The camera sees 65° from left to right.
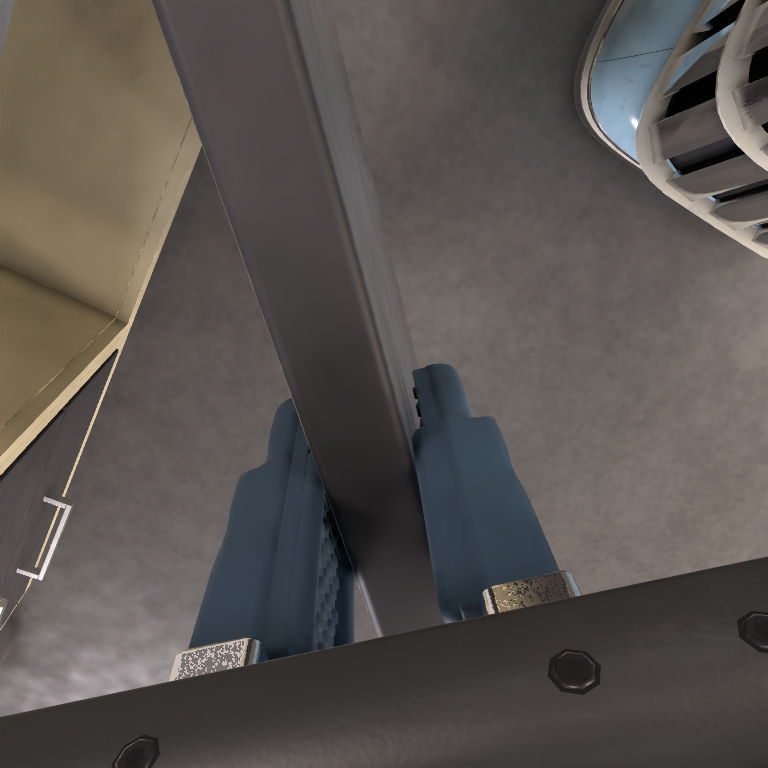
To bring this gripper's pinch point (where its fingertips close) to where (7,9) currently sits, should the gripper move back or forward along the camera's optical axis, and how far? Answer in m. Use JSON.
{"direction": "forward", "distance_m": 0.212}

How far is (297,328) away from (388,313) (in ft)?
0.227

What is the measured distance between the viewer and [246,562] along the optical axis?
96mm

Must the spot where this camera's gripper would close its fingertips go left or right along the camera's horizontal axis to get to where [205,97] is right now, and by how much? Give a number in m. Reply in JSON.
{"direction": "left", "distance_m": 0.023}

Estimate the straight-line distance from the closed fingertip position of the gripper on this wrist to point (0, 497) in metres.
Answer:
0.567

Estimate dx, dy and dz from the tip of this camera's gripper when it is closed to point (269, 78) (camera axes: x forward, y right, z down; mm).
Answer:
(-71, -14, -53)

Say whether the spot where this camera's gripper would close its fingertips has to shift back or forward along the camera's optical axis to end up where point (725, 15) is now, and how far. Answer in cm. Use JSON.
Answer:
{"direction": "forward", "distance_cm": 46.3}

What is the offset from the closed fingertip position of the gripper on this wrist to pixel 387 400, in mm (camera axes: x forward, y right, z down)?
(-48, 2, -8)

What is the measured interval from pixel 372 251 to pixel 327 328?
63mm

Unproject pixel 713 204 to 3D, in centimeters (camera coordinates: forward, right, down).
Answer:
(73.9, 40.2, -21.9)

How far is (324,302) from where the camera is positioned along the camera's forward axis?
3.80 inches

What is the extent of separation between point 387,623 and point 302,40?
0.357 ft

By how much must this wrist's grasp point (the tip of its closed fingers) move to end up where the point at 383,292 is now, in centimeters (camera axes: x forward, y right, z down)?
(1.2, 0.2, -3.6)

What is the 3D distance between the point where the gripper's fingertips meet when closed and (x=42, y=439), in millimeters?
601

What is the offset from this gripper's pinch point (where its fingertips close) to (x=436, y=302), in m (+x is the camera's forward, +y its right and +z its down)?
(0.807, 0.085, -0.141)

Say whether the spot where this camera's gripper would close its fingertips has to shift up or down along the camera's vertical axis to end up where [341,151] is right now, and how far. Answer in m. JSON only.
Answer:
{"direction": "up", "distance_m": 0.057}

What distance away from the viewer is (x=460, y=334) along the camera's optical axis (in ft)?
3.235

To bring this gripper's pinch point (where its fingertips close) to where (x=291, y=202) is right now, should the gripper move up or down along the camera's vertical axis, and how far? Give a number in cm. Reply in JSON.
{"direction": "up", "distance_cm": 3.8}

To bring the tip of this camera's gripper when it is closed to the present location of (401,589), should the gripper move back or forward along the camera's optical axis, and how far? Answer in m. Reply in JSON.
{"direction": "back", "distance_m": 0.029}

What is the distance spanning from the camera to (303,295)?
9.6cm
